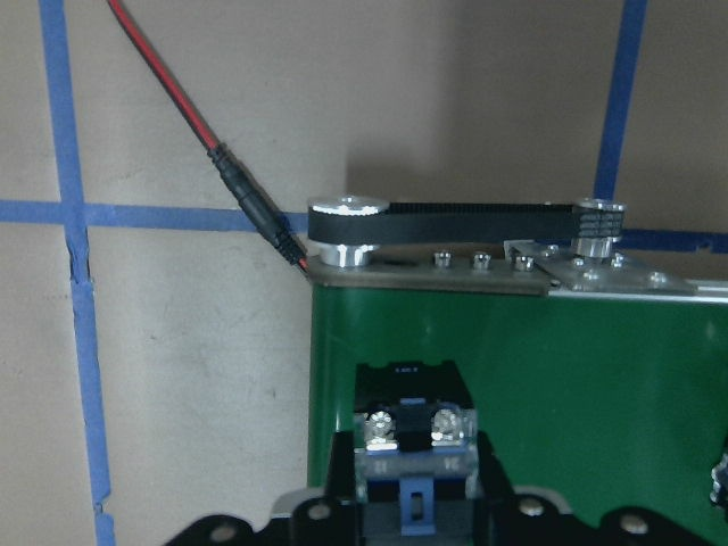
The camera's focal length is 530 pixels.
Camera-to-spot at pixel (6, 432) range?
0.264 m

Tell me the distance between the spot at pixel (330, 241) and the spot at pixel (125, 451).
0.181 m

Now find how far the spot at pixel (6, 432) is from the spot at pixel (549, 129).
0.301 m

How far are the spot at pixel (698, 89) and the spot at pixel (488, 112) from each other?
0.094 m

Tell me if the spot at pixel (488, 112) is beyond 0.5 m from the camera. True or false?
false

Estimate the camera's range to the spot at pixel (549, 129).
0.233 m

